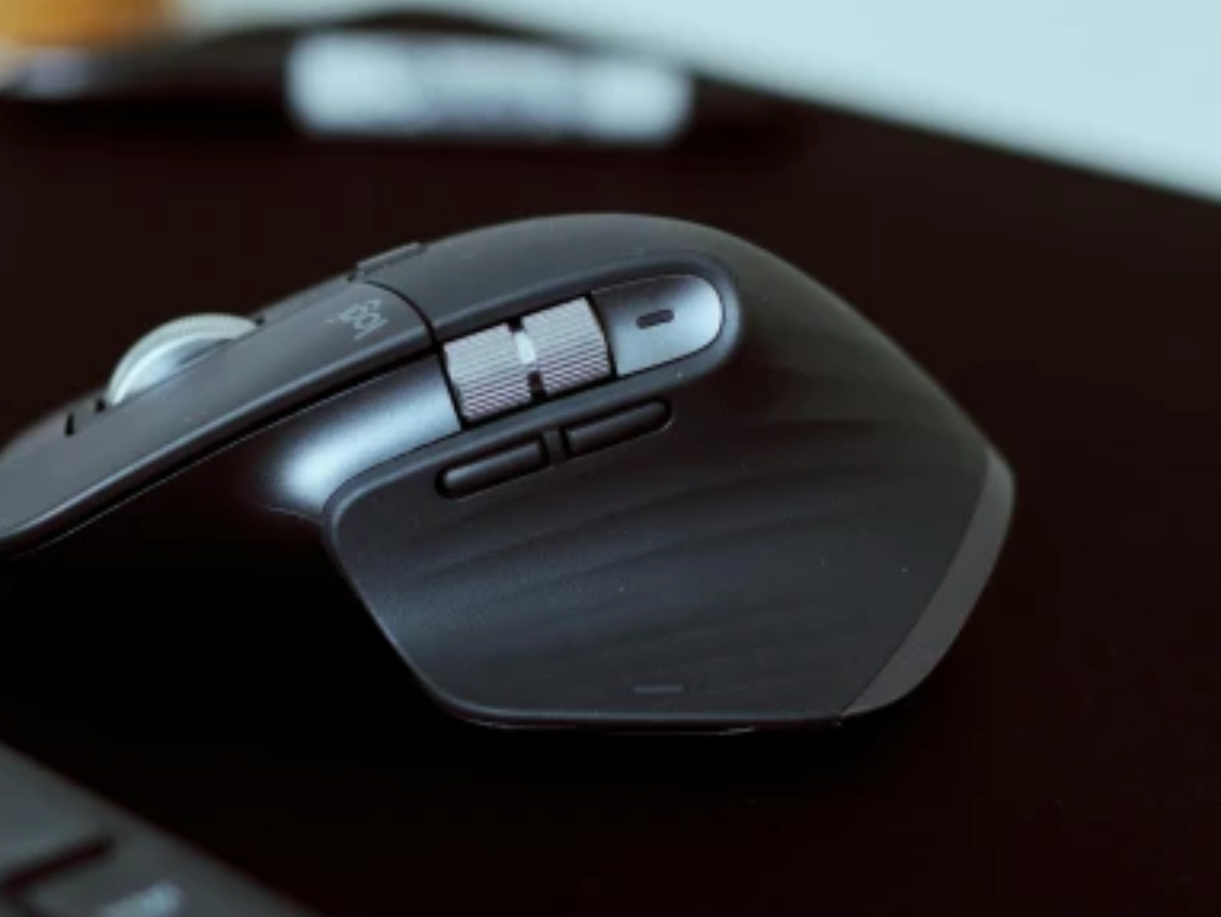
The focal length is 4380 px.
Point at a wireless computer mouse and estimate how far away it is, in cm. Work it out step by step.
Location: (560, 474)
Edges: (23, 436), (1002, 522)
Size in the image = sqrt((1002 - 23)^2 + (522 - 436)^2) = 983 px
Actual size ≈ 11.5 cm
Distance = focal length * actual size / size in the image = 4380 * 11.5 / 983 = 51.2 cm
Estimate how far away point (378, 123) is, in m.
0.724
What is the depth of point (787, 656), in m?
0.510
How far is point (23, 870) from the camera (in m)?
0.454
